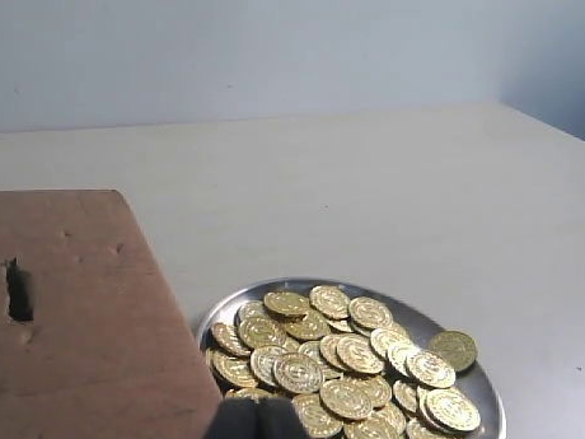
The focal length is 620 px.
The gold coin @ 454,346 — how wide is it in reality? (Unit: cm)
approx. 3.2 centimetres

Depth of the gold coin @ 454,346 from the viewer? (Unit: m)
approx. 0.454 metres

